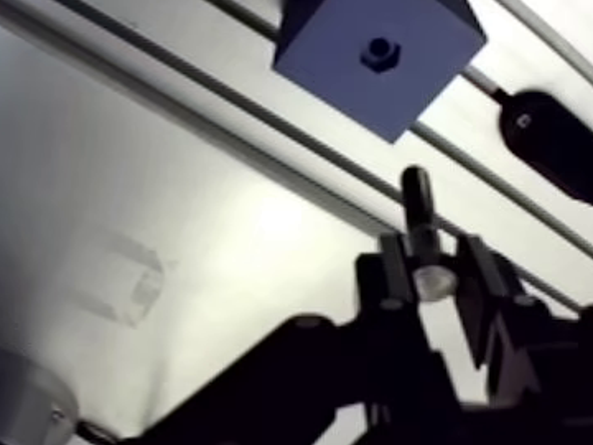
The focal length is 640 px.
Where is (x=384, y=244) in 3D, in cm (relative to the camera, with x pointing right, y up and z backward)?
(2.3, -0.6, -16.7)

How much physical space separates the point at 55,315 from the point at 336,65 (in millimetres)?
354

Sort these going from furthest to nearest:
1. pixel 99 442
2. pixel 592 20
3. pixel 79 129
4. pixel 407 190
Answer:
1. pixel 99 442
2. pixel 79 129
3. pixel 592 20
4. pixel 407 190

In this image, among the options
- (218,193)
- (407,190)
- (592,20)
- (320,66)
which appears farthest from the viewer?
(218,193)

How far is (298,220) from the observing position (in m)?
0.434

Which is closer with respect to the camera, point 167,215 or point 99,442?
point 167,215

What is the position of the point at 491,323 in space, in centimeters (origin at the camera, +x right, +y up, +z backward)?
(4.5, -2.4, -13.9)

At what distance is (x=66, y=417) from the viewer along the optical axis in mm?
581

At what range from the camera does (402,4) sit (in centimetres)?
27.0

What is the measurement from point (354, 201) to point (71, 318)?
0.870 ft

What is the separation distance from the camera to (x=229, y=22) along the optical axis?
1.157 ft

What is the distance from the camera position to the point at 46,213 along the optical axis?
0.440 meters

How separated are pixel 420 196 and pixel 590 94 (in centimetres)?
24.0

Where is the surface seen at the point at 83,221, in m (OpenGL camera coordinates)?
(-0.155, 0.000, -0.443)

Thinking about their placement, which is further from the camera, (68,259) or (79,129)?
(68,259)

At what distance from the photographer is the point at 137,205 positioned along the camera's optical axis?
430 millimetres

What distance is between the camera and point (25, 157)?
407mm

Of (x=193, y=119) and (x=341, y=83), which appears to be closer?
(x=341, y=83)

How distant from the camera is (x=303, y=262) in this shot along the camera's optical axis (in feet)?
1.510

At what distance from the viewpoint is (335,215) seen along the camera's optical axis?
431 millimetres

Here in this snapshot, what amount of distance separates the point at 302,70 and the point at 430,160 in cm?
14.7

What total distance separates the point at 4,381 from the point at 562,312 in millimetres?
508

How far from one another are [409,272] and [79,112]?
29.5 cm
